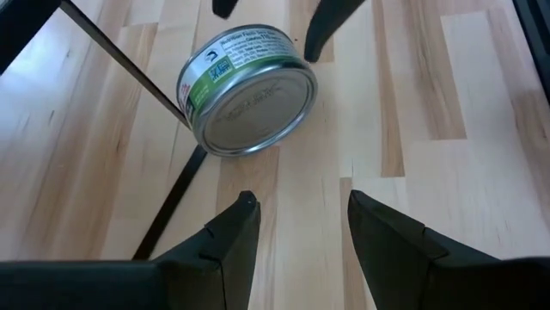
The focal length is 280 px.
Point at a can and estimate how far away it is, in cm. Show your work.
Location: (247, 91)
Opposite edges: (189, 127), (297, 54)
Apparent size = √((297 − 189)² + (127 − 54)²) = 130 px
True size ≈ 7.3 cm
Depth = focal length × true size ÷ apparent size = 280 × 7.3 ÷ 130 = 15.7 cm
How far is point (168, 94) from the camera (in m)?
0.249
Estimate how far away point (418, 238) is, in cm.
6.7
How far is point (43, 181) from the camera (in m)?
0.238
